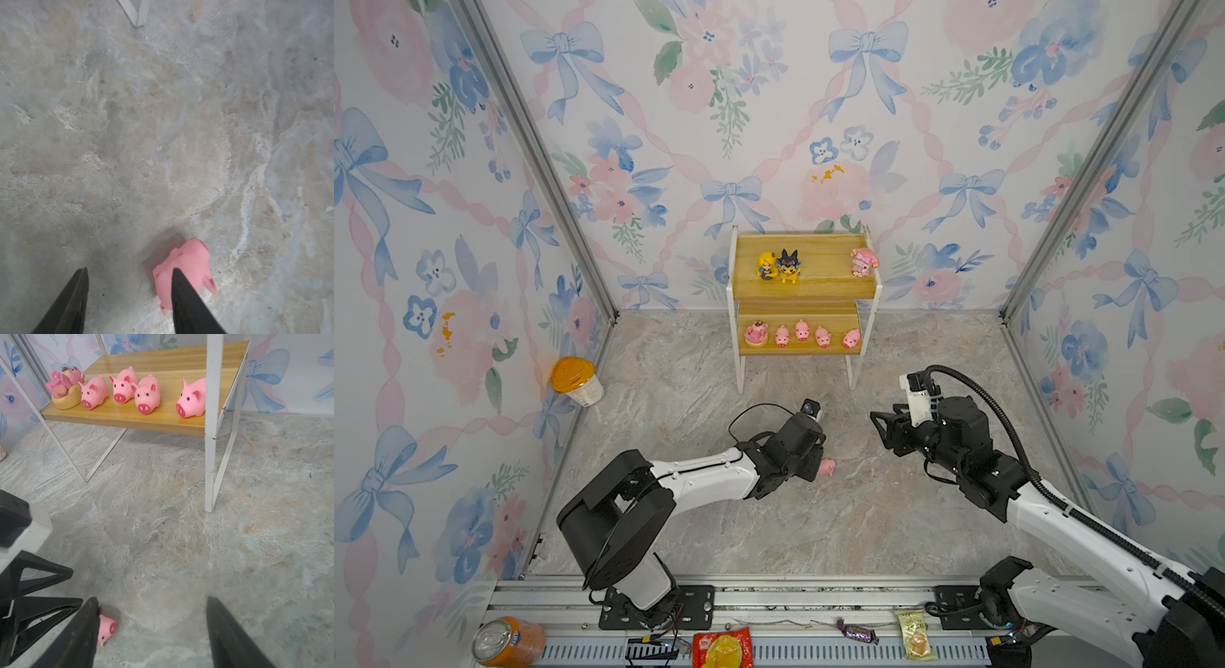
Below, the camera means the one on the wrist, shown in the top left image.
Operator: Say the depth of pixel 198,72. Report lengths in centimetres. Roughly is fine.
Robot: About 21 cm from the camera.
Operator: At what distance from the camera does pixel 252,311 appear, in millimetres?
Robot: Looks like 162 mm.
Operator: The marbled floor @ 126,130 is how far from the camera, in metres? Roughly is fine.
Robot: Close to 0.17 m.
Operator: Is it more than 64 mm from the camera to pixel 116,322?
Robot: Yes
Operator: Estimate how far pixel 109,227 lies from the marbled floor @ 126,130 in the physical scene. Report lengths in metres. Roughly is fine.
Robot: Straight line: 0.08 m.
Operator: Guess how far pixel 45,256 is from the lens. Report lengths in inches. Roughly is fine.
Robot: Roughly 5 in from the viewpoint.
